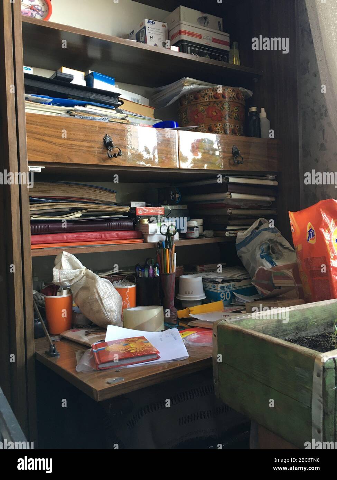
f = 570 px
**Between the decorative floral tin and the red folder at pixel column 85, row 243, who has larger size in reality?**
the red folder

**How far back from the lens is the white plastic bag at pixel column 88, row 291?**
5ft

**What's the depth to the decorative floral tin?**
6ft

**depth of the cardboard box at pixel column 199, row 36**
6ft

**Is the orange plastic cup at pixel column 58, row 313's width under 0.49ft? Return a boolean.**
true

